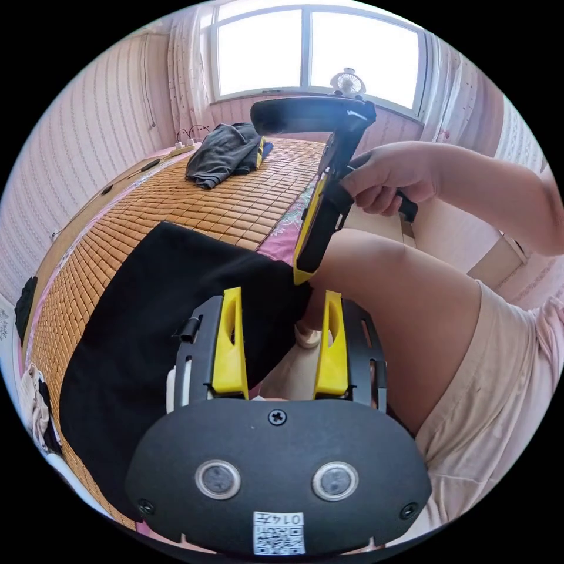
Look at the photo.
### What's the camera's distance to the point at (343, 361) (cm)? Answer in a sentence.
The distance from the camera to the point at (343, 361) is 7.1 cm.

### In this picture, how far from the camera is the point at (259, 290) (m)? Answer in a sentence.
The estimated depth of the point at (259, 290) from the camera is 0.231 m.

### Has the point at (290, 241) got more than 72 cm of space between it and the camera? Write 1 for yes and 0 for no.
0

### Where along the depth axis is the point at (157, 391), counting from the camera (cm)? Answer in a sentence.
From the lens, the point at (157, 391) is about 13.9 cm away.

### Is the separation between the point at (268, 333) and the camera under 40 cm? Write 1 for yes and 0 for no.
1

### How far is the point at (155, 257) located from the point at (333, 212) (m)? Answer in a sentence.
The actual distance between the point at (155, 257) and the point at (333, 212) is close to 0.289 m.

